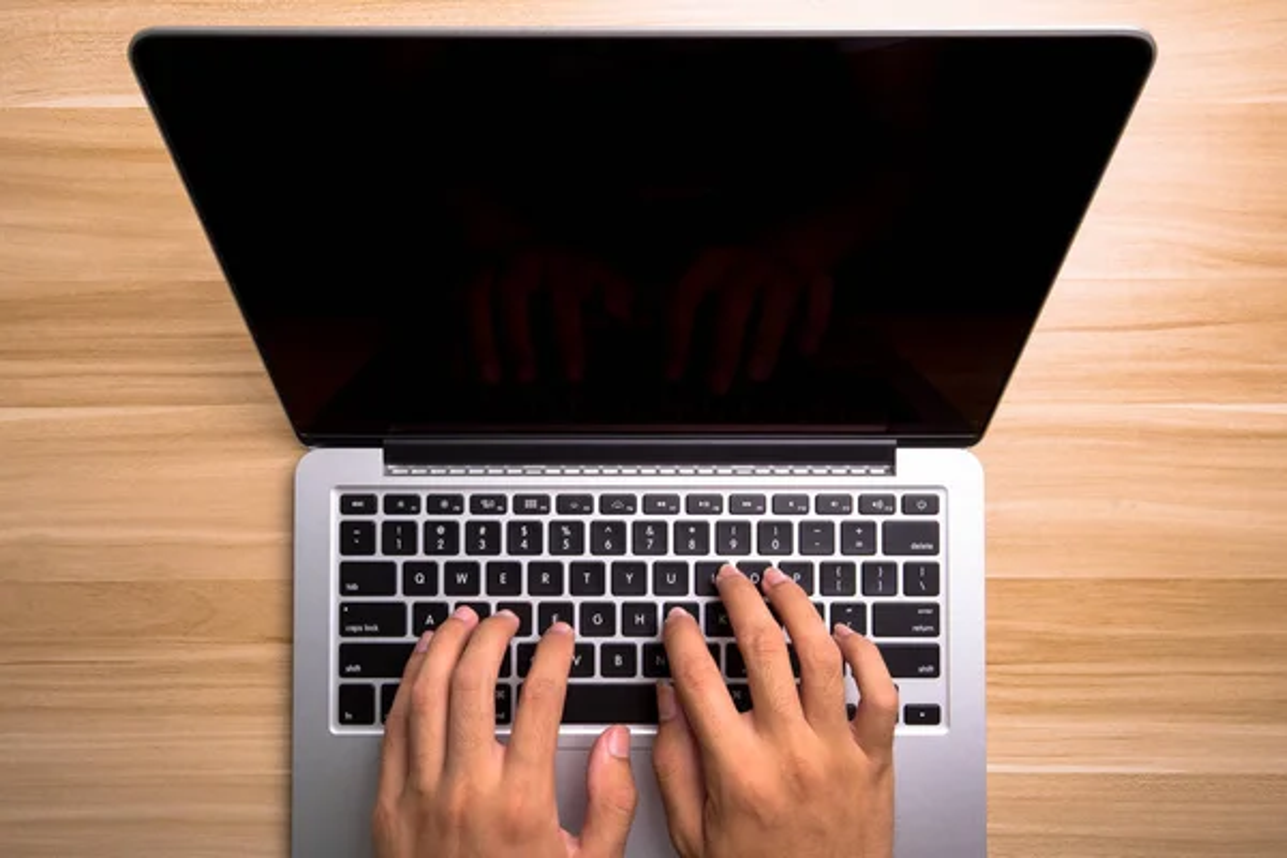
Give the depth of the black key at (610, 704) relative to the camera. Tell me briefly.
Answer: About 53.0 centimeters from the camera.
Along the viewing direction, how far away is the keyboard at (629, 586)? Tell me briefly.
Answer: 53.3 centimeters, roughly.
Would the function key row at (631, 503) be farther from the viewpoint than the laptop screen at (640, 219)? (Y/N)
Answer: Y.
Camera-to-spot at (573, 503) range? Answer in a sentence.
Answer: The depth is 53.6 centimeters.
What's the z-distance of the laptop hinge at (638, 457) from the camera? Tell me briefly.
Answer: Roughly 53.7 centimeters.
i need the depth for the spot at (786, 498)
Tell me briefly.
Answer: 53.6 centimeters or so.
